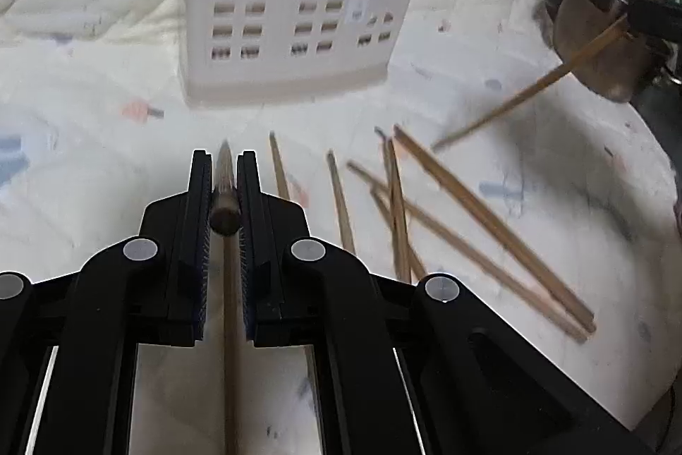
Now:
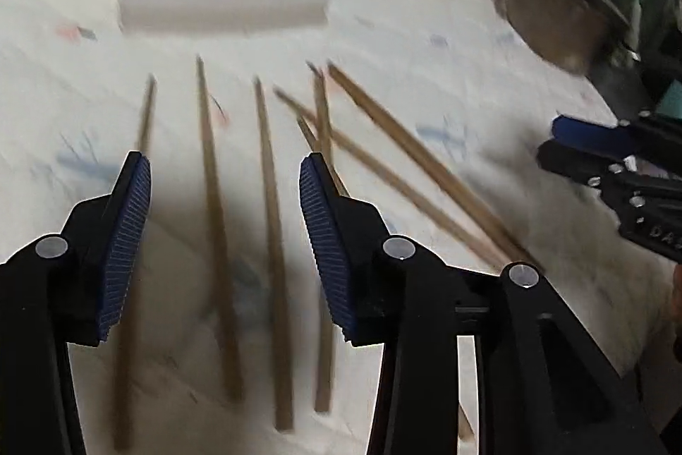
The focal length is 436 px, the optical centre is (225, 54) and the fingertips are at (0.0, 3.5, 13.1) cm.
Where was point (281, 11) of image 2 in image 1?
[347, 75]
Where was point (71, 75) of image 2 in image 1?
[144, 160]
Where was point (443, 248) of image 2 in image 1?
[506, 306]
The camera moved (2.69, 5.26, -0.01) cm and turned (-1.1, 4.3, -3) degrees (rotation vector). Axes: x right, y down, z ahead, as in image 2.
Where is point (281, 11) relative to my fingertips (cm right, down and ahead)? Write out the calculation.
In image 1: (347, 75)
Lens distortion: small
Corrected for the turn = (347, 75) rotated by (1.1, -4.3, 3) degrees = (311, 72)
Disparity in y = 72 - 11 = 61 px
Pixels from centre = 72 - 54 = 18 px
Depth = (focal length · move down - pixels from centre · move ahead) / disparity = (436 · 5.26 - 18 · (-0.01)) / 61 = (2293.36 - (-0.18)) / 61 = 2293.54 / 61 = 37.6 cm
Right of the camera = (x - centre x) · depth / focal length = (281 - 225) · 37.6 / 436 = 4.8 cm
Down from the camera = (y - centre y) · depth / focal length = (11 - 54) · 37.6 / 436 = -3.7 cm
Offset = (right, down, depth) - fingertips = (4.8, -3.7, 37.6) - (0.0, 3.5, 13.1) = (4.8, -7.2, 24.5) cm
If I closed now, would that point be between the fingertips? no
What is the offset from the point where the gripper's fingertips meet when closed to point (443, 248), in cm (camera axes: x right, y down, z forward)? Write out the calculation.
In image 1: (506, 306)
Lens distortion: too large to triangulate
Estimated depth ≈ 22.3 cm
Right of the camera ≈ 13.4 cm
Down from the camera ≈ 11.9 cm
Offset = (right, down, depth) - fingertips = (13.4, 11.9, 22.3) - (0.0, 3.5, 13.1) = (13.4, 8.4, 9.2) cm
If I closed now, would that point be between the fingertips? no
